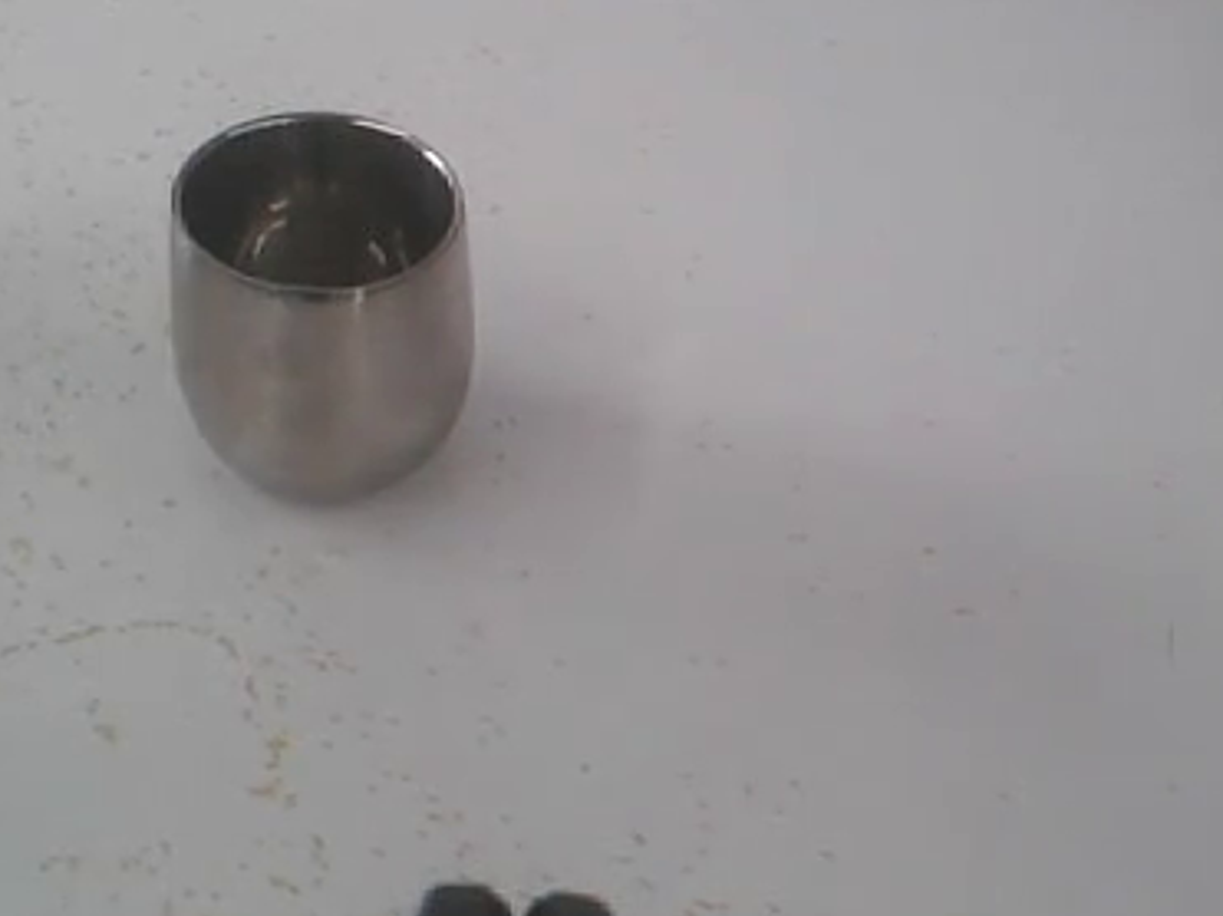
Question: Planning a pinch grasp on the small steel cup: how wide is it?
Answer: It's about 6.9 cm across.

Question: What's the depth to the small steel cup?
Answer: Looks like 40.6 cm.

